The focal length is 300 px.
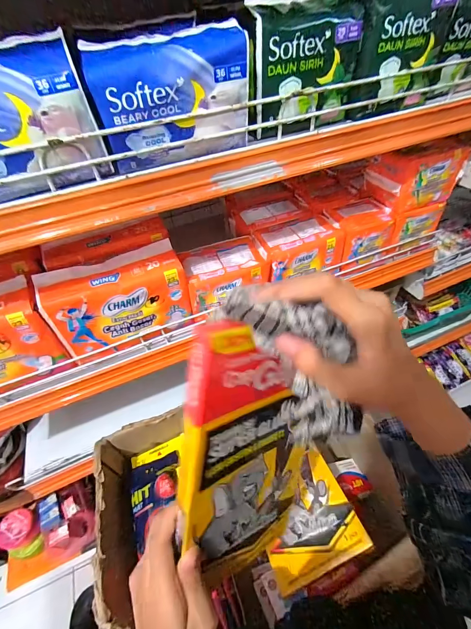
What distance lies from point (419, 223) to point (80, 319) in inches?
22.34

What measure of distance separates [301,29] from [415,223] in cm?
36.9

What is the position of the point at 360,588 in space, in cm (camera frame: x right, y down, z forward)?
(14.9, 32.8, 35.8)

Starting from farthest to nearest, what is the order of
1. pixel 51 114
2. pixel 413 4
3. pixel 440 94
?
pixel 440 94, pixel 413 4, pixel 51 114

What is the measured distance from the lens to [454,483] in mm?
235

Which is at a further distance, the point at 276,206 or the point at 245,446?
the point at 276,206

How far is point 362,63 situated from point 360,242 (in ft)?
0.779

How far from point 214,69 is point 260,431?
12.26 inches

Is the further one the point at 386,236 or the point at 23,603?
the point at 23,603

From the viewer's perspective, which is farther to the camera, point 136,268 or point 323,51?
point 136,268

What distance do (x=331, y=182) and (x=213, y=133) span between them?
40.3 cm

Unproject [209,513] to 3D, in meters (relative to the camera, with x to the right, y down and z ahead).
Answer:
(-0.021, 0.160, 0.240)

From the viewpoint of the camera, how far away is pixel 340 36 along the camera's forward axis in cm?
29.2

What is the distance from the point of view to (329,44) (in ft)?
0.962

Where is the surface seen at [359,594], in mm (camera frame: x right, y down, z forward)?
(147, 334, 356)

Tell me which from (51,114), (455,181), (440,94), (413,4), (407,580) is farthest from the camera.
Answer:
(455,181)

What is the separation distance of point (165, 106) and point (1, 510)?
1044 mm

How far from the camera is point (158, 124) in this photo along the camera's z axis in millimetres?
269

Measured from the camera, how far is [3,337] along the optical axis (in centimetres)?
35.9

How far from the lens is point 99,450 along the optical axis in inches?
19.55

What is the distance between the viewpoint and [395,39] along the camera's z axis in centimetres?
30.8

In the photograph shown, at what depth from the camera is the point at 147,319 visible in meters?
0.430

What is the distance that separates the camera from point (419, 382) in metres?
0.221
